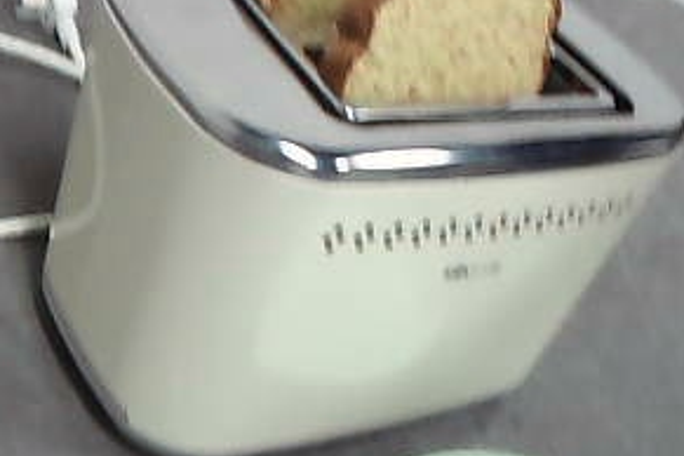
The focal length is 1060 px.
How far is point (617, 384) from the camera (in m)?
0.631
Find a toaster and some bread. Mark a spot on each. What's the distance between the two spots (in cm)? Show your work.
Toaster: pixel (287, 266), depth ≈ 38.5 cm
Bread: pixel (445, 24), depth ≈ 40.4 cm
Gap across the image ≈ 11.0 cm
Depth gap = 40.4 - 38.5 = 1.9 cm
Total distance = √(gap across the image² + depth gap²) = √(11.0² + 1.9²) = 11.2 cm
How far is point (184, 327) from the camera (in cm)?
41.3
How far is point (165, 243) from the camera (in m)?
0.396
